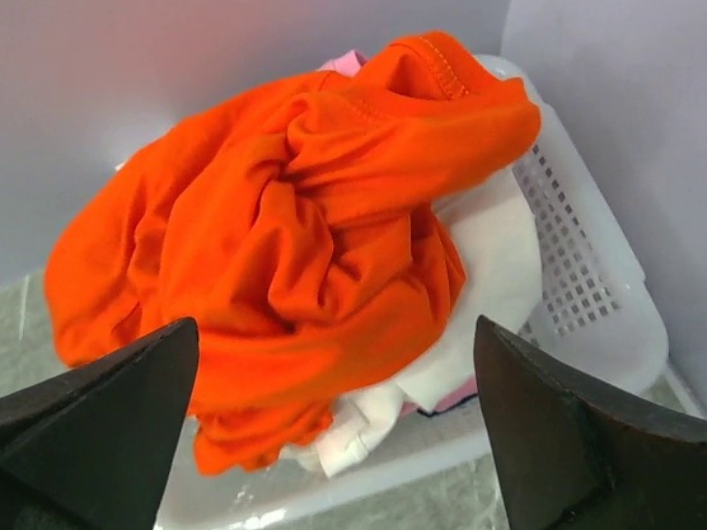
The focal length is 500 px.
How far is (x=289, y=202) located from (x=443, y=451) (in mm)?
177

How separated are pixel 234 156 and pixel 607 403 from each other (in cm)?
20.1

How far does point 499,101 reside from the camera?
0.243 meters

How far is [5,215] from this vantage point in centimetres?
40.8

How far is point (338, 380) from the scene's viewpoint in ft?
0.788

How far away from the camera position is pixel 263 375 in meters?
0.238

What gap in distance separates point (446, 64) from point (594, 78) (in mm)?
181

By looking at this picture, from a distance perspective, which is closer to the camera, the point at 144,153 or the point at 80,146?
the point at 144,153

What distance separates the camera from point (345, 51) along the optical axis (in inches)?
15.96

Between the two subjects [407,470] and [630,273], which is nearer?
[407,470]

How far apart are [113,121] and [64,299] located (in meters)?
0.137

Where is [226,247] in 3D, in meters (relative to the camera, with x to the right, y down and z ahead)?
(-0.057, -0.008, 0.224)

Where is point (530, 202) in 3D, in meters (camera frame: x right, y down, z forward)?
(0.138, -0.049, 0.390)

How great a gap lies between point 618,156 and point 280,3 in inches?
10.89

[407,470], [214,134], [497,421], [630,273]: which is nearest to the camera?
[497,421]

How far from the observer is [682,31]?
0.943ft

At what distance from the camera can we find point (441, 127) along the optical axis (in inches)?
8.98

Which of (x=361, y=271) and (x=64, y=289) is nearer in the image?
(x=361, y=271)

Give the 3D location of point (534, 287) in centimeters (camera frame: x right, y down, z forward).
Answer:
(10.4, 1.3, 28.7)

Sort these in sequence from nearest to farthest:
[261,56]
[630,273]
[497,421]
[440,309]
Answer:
1. [497,421]
2. [440,309]
3. [630,273]
4. [261,56]

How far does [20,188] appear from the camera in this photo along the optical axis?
389 millimetres

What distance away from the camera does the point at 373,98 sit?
0.249 m

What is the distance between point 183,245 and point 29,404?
176 mm
